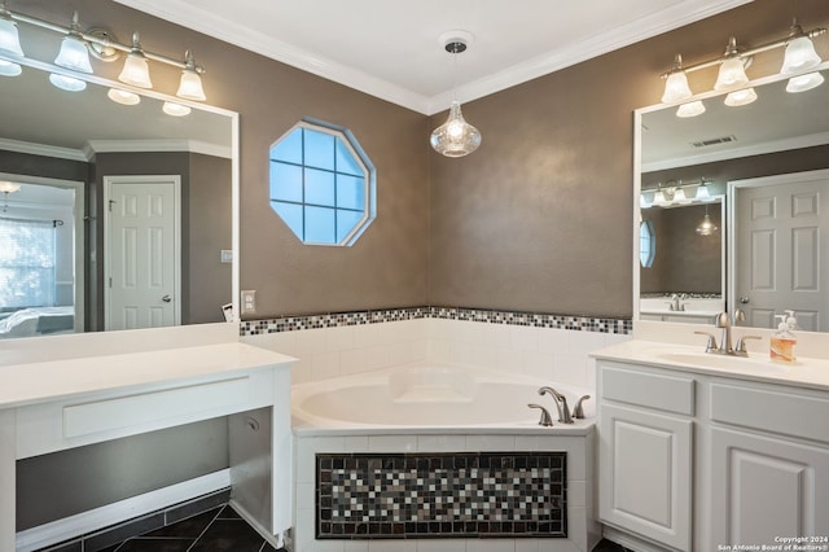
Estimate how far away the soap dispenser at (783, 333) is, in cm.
188.2
